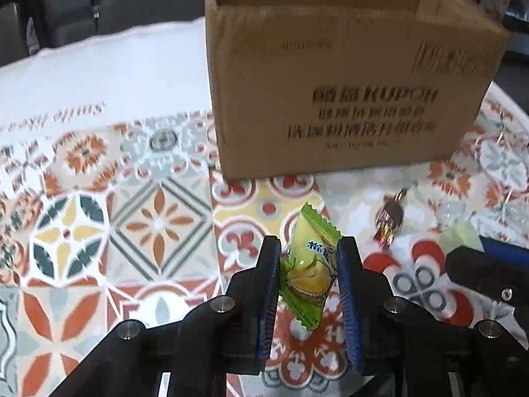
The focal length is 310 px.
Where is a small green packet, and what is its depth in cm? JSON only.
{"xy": [307, 267], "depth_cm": 11.3}
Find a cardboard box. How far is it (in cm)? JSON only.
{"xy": [333, 67], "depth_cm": 19.4}
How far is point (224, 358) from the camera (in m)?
0.07
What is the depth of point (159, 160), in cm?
27.2
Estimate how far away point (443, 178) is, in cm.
29.3
